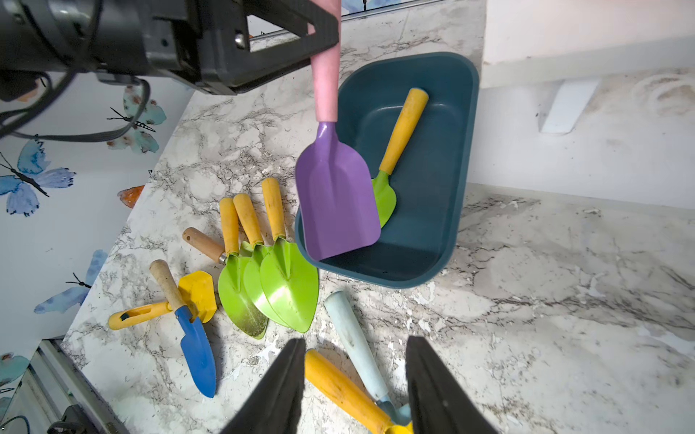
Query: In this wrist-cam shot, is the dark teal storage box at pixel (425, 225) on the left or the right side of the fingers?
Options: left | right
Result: right
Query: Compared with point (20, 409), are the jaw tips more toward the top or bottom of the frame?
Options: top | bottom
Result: top
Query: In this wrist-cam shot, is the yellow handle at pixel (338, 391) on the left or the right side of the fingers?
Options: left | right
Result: left
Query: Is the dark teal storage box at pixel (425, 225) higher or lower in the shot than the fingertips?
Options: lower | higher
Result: higher
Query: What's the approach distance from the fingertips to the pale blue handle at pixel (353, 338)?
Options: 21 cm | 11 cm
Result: 11 cm
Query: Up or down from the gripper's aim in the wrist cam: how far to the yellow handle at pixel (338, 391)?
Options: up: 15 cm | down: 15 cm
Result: down: 15 cm
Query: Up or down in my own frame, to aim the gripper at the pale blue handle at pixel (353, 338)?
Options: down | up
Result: down
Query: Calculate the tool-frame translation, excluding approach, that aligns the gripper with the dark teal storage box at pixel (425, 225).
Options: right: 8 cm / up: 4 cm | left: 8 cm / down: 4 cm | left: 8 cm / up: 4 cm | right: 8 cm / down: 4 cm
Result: right: 8 cm / down: 4 cm
